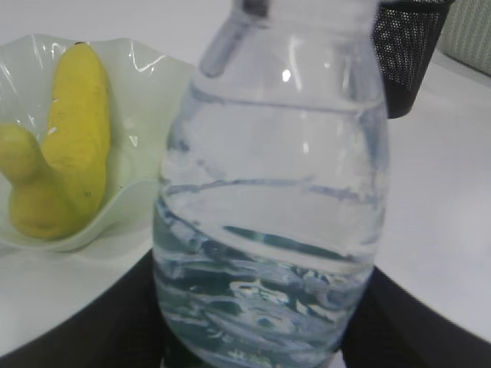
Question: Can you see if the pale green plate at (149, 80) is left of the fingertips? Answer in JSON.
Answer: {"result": true}

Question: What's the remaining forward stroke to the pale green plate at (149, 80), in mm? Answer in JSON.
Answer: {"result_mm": 205}

